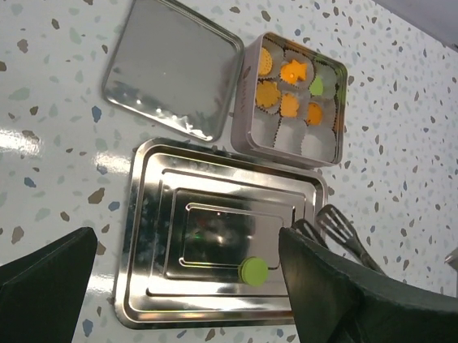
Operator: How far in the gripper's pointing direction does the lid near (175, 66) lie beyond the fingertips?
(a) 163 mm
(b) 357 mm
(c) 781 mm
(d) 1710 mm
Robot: b
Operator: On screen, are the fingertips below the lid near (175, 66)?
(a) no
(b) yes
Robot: b
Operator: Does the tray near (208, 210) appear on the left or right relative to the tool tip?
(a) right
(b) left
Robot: a
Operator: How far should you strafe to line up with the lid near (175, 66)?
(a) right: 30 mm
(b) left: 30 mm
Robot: b
